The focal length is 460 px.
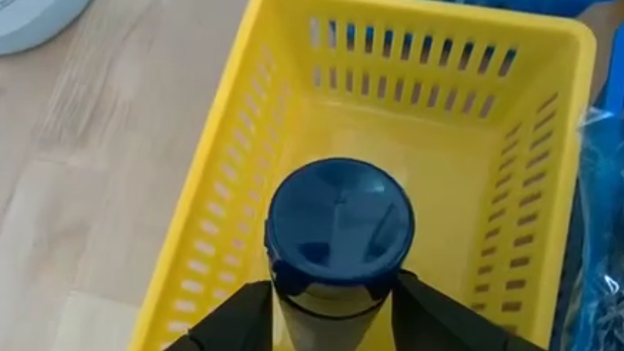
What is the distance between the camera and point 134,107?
225mm

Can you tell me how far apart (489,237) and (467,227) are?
0.043 feet

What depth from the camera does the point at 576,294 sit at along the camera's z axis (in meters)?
0.122

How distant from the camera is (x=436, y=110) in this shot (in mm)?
199

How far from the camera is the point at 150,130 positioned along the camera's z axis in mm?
220

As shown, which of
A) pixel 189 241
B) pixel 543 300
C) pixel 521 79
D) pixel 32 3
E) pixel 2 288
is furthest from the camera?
pixel 32 3

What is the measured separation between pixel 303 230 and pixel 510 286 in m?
0.091

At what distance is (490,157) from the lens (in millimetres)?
195

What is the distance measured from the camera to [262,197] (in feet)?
0.632

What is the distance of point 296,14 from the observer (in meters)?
0.175

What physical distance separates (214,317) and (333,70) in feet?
0.453

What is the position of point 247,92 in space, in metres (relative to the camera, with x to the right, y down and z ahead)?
(-0.023, -0.030, 0.167)

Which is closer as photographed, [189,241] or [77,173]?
[189,241]

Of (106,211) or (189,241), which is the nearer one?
(189,241)

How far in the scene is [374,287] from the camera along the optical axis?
3.30 inches

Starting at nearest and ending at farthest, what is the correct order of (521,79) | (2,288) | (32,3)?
(521,79), (2,288), (32,3)

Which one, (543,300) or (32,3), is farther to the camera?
(32,3)

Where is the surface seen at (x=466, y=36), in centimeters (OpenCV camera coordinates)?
(5.2, -4.7, 16.3)

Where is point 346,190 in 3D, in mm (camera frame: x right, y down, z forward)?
(6, 3, 89)

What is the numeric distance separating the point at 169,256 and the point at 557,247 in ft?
0.364

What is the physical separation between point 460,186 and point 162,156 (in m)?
0.134

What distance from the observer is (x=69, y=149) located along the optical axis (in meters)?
0.222

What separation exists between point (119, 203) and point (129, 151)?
0.026 m
